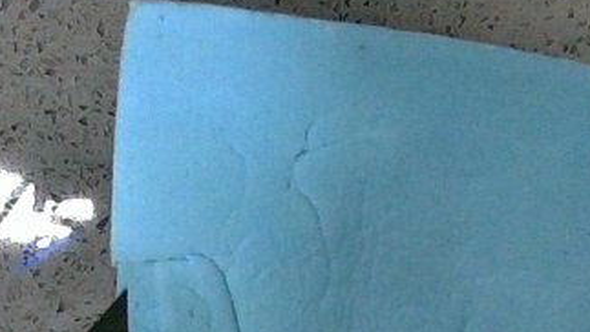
In the image seen by the wrist camera, must the arm shift upward or downward to aim at the blue block seen at (382, 232)? Return JSON. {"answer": "up"}
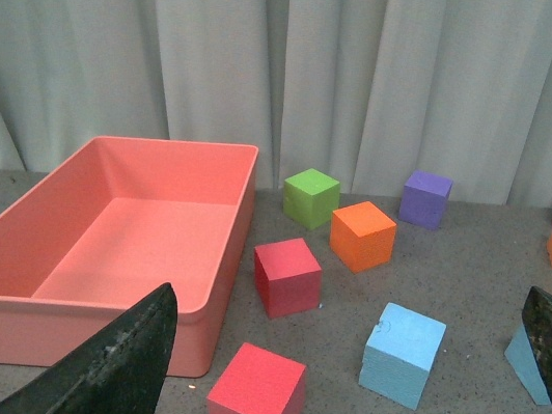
In the image seen by the wrist camera, must the arm shift upward or downward to aim at the blue block seen at (405, 341)? Return JSON. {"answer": "down"}
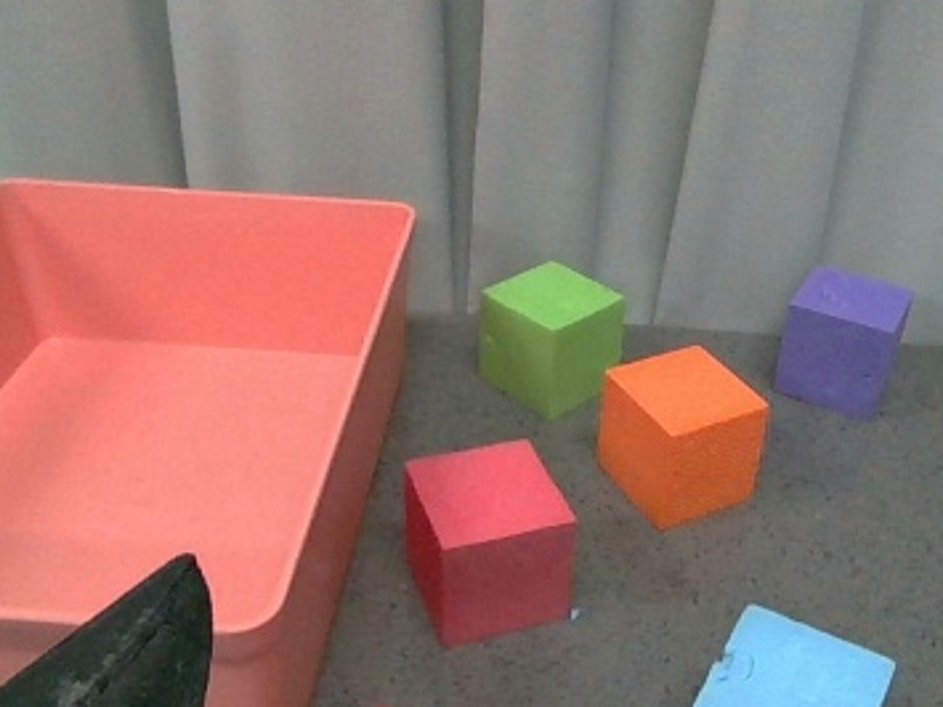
In the image seen by the wrist camera, must the arm shift upward or downward to aim at the blue block seen at (790, 705)? Return JSON. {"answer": "down"}
